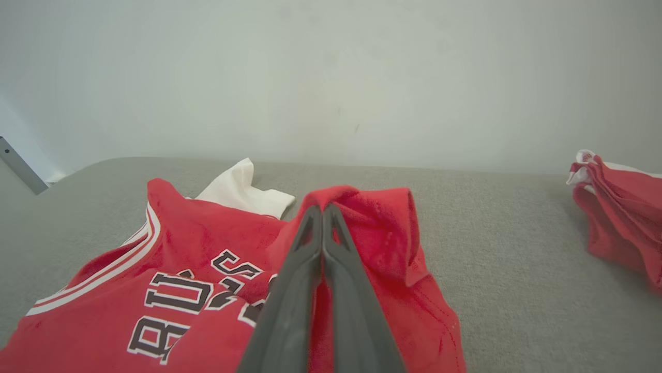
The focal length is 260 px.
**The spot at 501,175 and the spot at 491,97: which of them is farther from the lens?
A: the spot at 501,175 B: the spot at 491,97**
B

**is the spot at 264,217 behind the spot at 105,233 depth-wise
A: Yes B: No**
B

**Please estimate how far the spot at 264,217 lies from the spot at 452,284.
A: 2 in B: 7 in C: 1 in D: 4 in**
B

